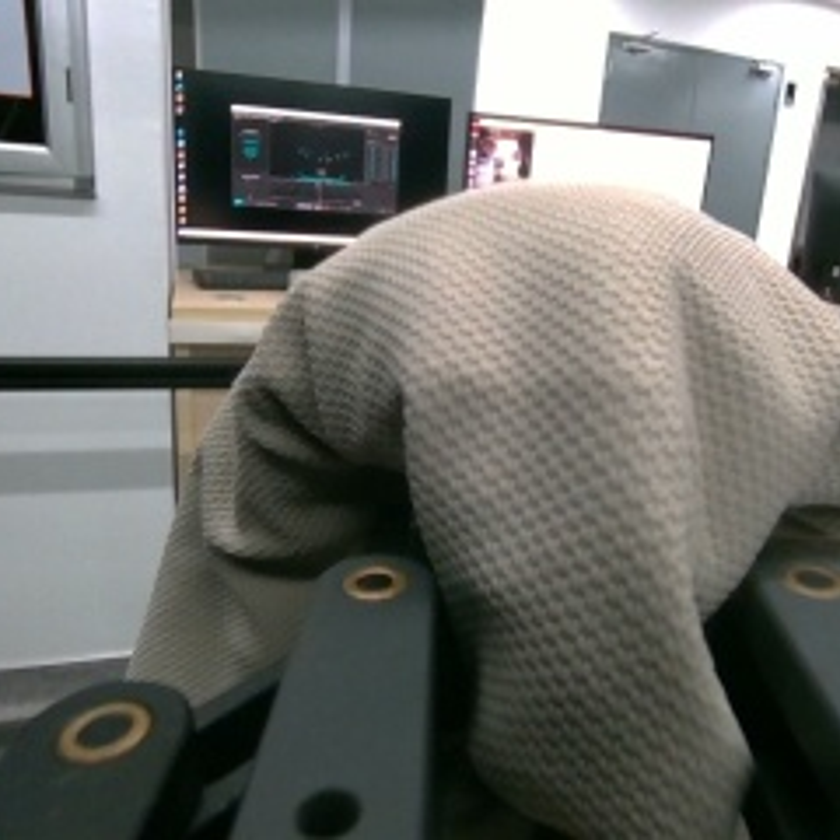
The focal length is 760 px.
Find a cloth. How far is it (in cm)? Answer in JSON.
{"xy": [554, 369], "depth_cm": 7.2}
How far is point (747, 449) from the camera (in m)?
0.07
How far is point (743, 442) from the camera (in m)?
0.07
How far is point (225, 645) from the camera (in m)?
0.10
